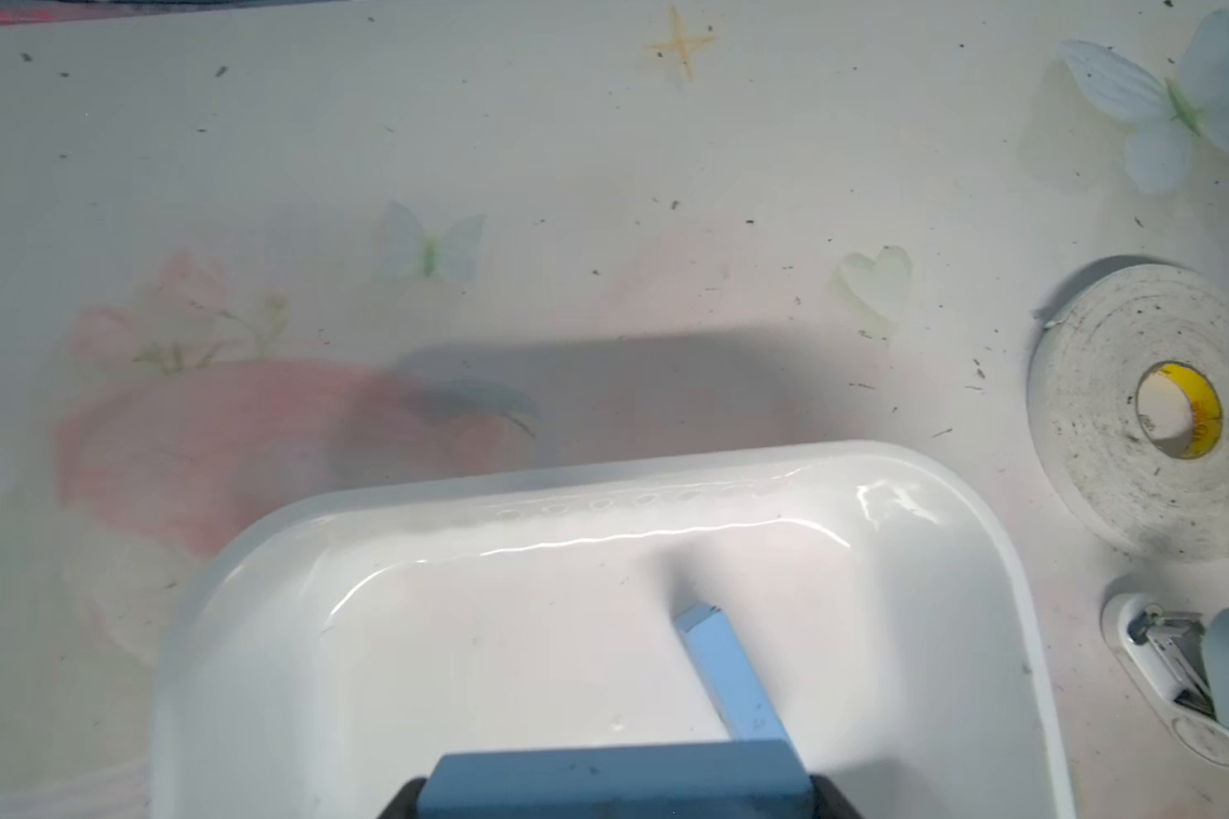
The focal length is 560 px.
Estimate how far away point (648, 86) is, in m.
0.256
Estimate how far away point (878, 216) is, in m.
0.255
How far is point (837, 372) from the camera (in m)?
0.240
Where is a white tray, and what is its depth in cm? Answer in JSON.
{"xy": [406, 625], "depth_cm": 20.8}
